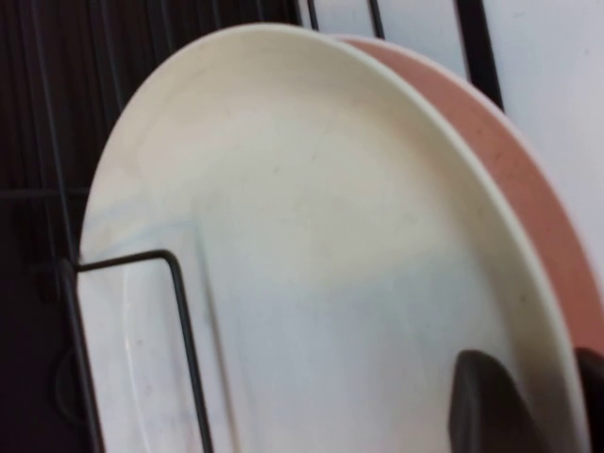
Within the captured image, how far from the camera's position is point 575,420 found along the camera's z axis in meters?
0.106

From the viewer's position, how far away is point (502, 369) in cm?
10.2

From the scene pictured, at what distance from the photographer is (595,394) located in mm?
100

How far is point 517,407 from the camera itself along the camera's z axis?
0.089m

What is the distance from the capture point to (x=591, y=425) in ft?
0.333

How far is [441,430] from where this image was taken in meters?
0.146

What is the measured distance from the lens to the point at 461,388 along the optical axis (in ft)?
0.335
